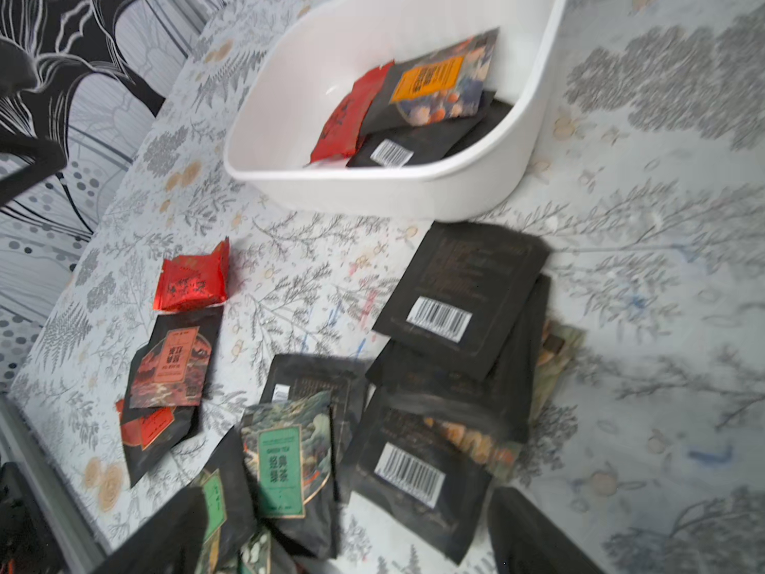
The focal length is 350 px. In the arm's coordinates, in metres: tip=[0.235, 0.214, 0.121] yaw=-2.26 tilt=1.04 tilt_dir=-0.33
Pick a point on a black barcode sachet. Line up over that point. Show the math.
Black barcode sachet: at (414, 469)
Spot straight below the gripper: (448, 505)
Error right in the image: about -0.016 m
Error up in the image: about 0.015 m
Image right, in the arm's axes = (cos(yaw), sin(yaw)) = (cos(-2.26), sin(-2.26)) = (-0.636, -0.772)
Image up, in the arm's axes = (-sin(yaw), cos(yaw)) = (0.772, -0.636)
Move = error right * image right + error up * image up = -0.016 * (-0.636, -0.772) + 0.015 * (0.772, -0.636) = (0.022, 0.003) m
Goal = tip + move = (0.235, 0.214) + (0.022, 0.003) = (0.257, 0.217) m
Distance to move = sqrt(0.022^2 + 0.003^2) = 0.022 m
Lined up to begin with (within 0.02 m)? 0.022 >= 0.02, so no
